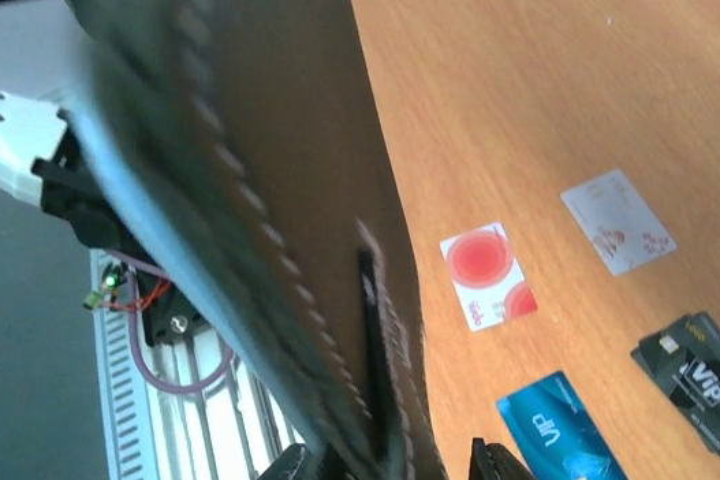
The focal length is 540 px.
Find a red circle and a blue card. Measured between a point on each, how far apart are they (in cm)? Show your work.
Red circle: at (480, 256), depth: about 44.0 cm
Blue card: at (562, 445), depth: about 36.3 cm
Gap across the image: about 13.8 cm
Depth gap = 44.0 - 36.3 = 7.7 cm
Distance = sqrt(gap across the image^2 + depth gap^2) = sqrt(13.8^2 + 7.7^2) = 15.8 cm
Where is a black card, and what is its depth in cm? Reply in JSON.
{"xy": [689, 358], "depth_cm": 36.8}
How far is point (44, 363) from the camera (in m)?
0.490
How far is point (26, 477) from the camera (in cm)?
44.3
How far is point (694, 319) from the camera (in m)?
0.379
